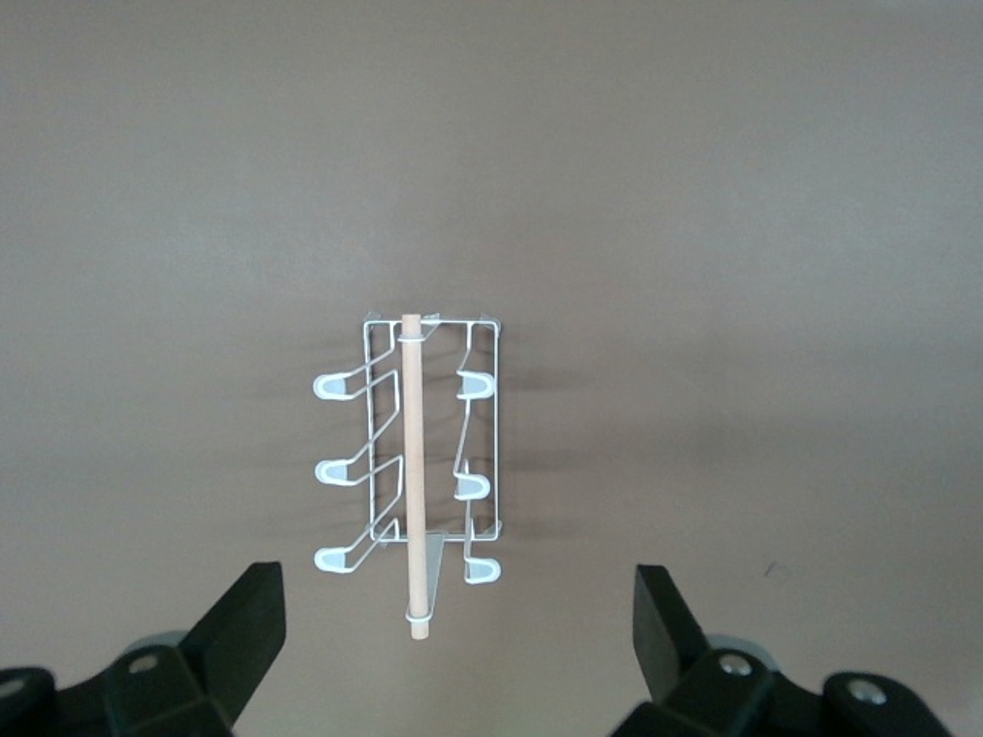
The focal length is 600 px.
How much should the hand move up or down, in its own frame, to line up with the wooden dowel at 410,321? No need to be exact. 0.08 m up.
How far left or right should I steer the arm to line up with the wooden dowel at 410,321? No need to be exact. 0.05 m to the left.
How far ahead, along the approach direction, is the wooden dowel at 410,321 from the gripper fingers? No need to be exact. 0.26 m.
